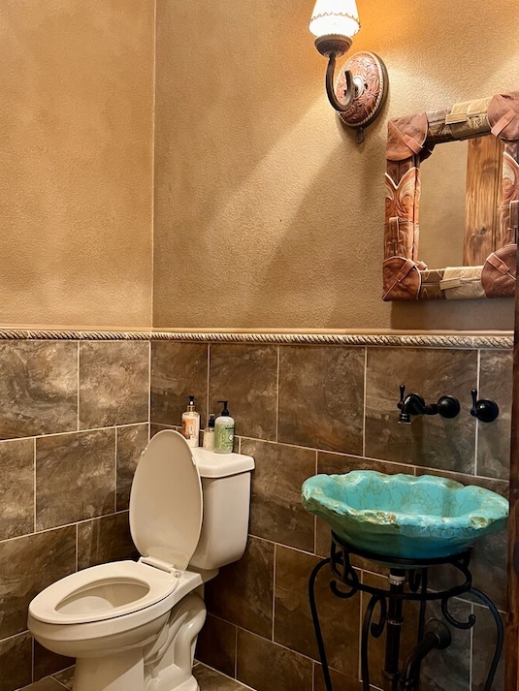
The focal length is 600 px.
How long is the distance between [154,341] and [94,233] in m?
0.50

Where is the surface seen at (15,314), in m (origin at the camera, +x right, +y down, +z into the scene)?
(-0.87, -0.11, 2.11)

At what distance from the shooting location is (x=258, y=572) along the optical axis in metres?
2.14

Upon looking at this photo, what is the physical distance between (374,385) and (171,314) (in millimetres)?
998

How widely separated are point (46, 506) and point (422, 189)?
5.51 feet

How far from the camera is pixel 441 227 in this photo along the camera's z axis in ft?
5.62

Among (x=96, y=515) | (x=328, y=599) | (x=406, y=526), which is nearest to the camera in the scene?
(x=406, y=526)

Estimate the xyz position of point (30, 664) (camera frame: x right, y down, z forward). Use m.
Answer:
(-0.82, 1.15, 2.12)

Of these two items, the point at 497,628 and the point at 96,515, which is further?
the point at 96,515

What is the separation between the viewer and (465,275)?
165cm

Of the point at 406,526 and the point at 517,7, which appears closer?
the point at 406,526

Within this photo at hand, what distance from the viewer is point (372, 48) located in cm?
188

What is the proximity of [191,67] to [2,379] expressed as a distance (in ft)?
4.66

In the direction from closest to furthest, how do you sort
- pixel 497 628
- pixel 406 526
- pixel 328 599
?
pixel 406 526 → pixel 497 628 → pixel 328 599

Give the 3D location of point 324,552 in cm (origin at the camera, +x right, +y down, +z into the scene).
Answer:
(21, 68, 193)

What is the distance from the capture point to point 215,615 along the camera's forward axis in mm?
2283

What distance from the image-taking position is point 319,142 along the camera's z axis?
6.54 ft

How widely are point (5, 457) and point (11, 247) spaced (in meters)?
0.74

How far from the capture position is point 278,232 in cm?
211

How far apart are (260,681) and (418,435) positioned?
3.68 feet

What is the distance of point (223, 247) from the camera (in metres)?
2.29

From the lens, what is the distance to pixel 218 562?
2.07 meters

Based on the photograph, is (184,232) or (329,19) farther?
(184,232)
